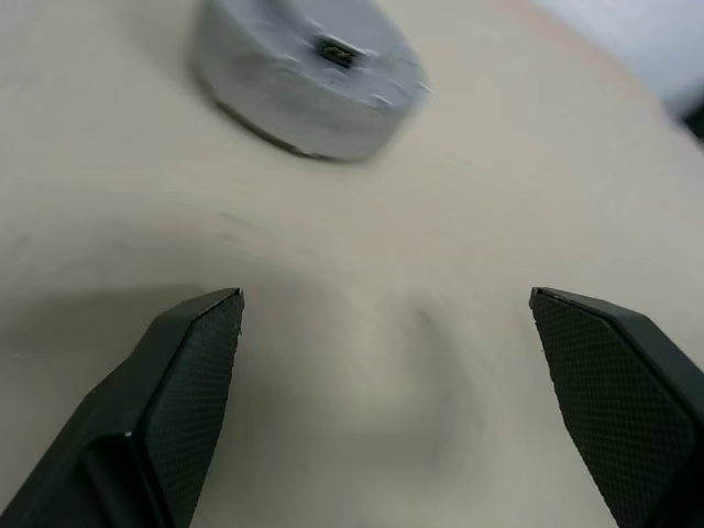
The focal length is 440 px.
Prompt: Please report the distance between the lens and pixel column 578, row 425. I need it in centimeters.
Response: 8.1 centimeters

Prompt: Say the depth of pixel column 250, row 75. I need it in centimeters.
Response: 13.4 centimeters

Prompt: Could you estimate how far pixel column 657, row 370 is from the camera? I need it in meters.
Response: 0.063 meters

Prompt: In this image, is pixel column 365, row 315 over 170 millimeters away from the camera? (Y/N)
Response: N

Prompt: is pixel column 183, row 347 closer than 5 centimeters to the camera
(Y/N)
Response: N

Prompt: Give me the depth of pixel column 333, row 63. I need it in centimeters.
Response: 14.1 centimeters

